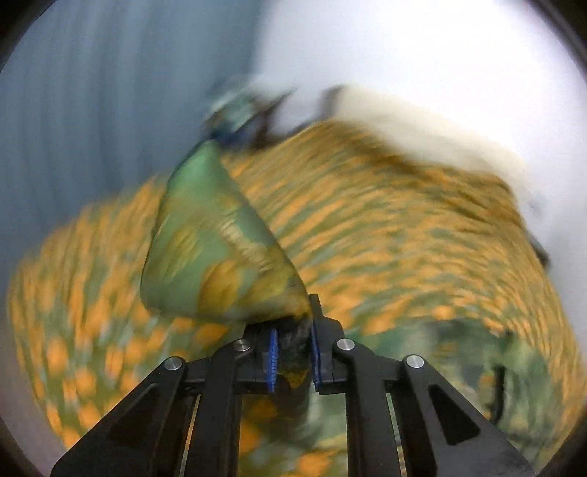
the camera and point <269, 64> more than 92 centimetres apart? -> Yes
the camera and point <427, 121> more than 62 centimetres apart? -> Yes
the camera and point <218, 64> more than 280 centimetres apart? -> No
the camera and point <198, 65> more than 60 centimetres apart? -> Yes
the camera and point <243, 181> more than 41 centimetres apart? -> Yes
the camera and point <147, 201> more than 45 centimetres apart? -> Yes
